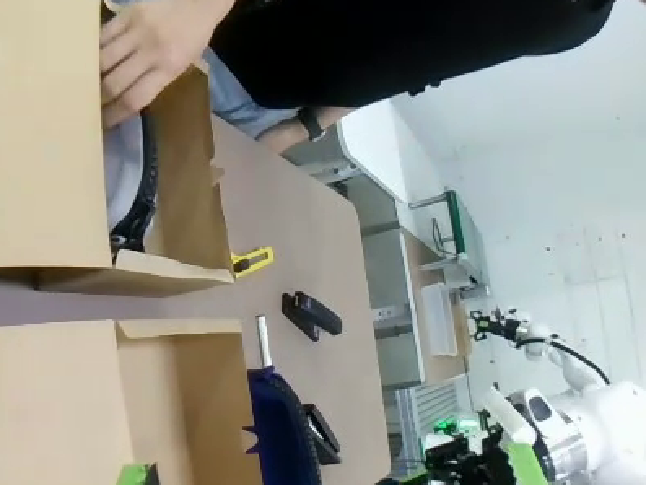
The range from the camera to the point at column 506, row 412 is 66.3 centimeters.
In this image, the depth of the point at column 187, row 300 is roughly 64.2 centimeters.
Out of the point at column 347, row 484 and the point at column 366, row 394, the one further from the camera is the point at column 366, row 394.
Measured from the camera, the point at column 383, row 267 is 249.8 centimeters away.
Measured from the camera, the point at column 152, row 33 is 46.9 centimeters away.
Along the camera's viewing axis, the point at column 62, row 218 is 38.5 centimeters out.
